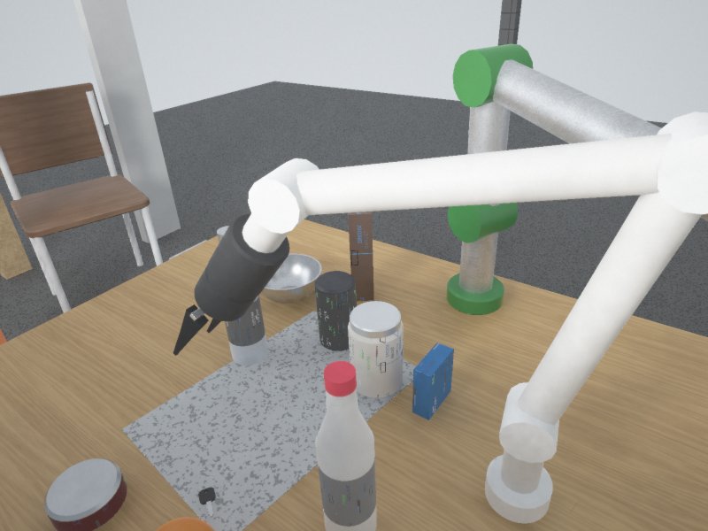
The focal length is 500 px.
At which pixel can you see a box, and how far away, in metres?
(432, 380), 0.676 metres

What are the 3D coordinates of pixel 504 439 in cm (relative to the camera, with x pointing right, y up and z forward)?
(15.7, -18.1, 52.5)

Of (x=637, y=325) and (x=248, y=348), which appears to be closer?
(x=248, y=348)

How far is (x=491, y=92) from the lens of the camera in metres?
0.721

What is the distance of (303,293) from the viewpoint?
0.938 meters

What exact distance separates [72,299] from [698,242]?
9.602 ft

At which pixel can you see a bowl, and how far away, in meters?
[293, 277], 1.034 meters

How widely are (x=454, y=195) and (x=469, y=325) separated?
0.515 m

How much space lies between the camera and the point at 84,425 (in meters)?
0.729

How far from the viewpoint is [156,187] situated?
8.561 feet

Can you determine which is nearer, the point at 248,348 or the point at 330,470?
the point at 330,470

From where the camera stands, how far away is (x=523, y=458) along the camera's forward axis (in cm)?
52.8

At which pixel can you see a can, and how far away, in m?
[86,496], 0.589 m

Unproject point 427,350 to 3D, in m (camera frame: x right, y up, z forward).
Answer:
(0.123, -0.142, 0.838)

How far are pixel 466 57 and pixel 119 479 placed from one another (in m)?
0.727

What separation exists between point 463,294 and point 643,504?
0.421 m

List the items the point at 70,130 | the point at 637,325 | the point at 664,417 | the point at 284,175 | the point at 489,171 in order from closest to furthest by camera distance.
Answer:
the point at 489,171
the point at 284,175
the point at 664,417
the point at 637,325
the point at 70,130

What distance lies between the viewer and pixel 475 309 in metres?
0.907

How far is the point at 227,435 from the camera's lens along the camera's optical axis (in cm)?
70.0

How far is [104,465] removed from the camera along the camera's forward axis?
0.625 m
